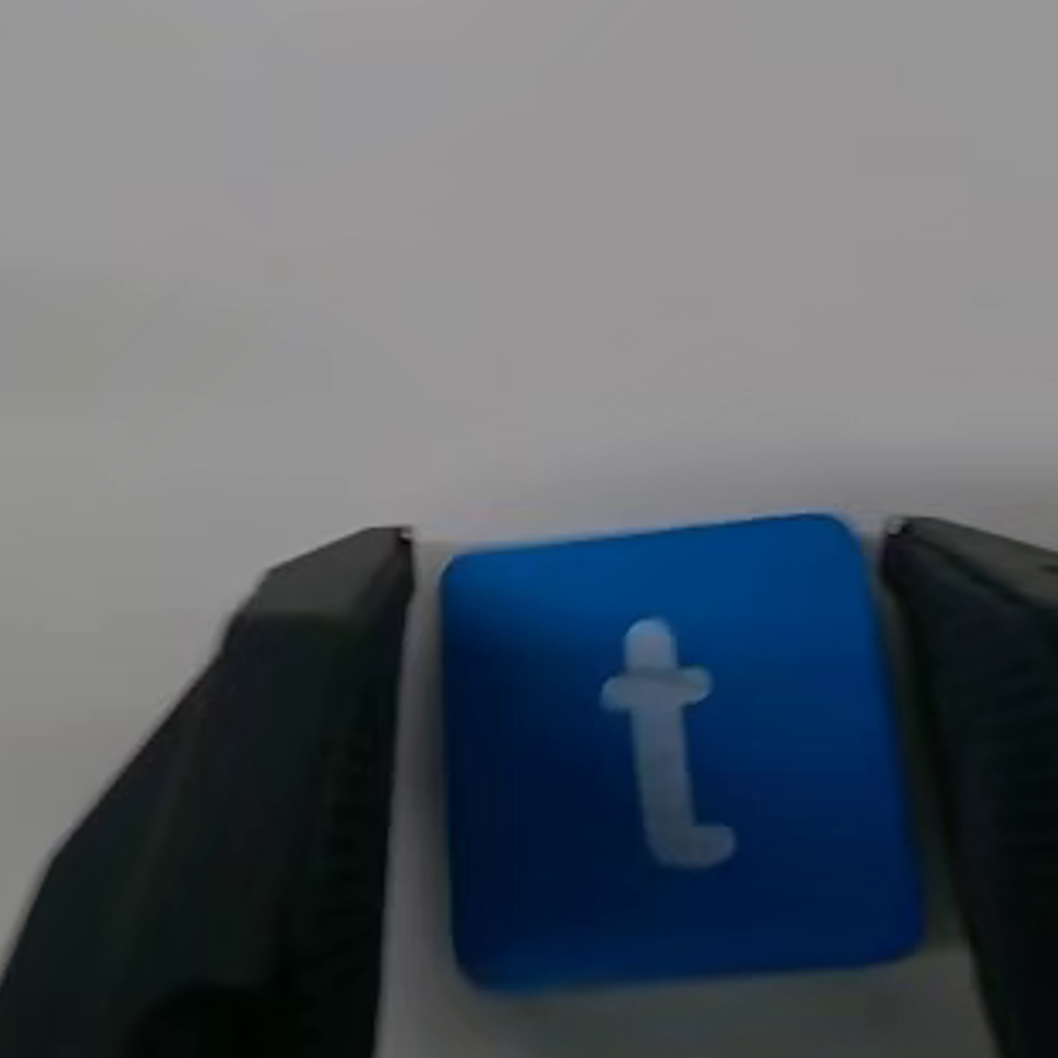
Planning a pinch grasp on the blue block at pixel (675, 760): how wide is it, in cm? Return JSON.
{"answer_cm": 3.3}
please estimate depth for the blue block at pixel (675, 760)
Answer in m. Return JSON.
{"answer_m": 0.099}
